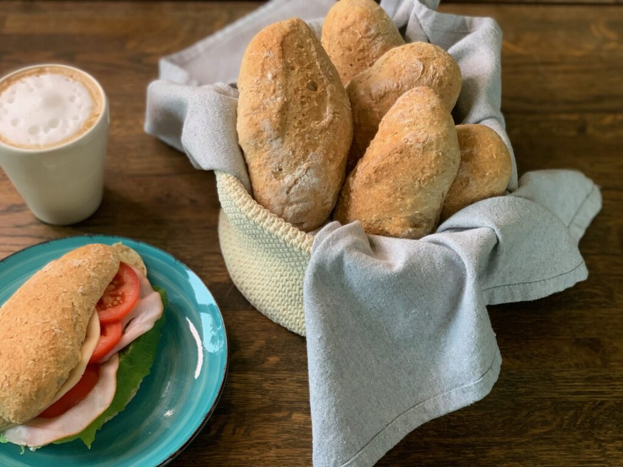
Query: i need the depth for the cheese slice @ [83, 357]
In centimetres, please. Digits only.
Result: 62.6
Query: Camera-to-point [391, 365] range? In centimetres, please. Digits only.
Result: 62.6
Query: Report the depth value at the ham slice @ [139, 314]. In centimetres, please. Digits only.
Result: 66.3
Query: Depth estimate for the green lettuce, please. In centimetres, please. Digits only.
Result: 64.2
